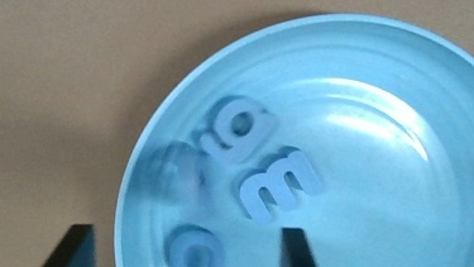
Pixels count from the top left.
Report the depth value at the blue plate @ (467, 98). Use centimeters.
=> about 22.2 centimeters
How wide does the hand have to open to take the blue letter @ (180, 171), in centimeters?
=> about 2.2 centimeters
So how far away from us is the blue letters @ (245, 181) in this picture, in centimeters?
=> about 22.3 centimeters
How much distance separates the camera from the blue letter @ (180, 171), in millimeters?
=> about 224 millimeters
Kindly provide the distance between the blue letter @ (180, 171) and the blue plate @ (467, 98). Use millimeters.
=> about 135 millimeters
